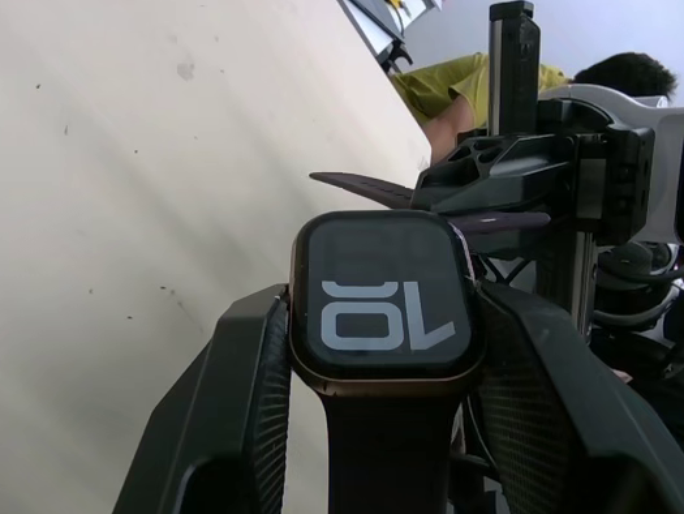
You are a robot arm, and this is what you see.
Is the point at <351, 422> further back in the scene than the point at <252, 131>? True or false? False
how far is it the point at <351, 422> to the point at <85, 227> distance from the point at <351, 422> to the point at <85, 227> is roughly 0.117 m
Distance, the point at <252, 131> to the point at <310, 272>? Going straight from the point at <252, 131> to the point at <310, 272> covers 0.204 m.
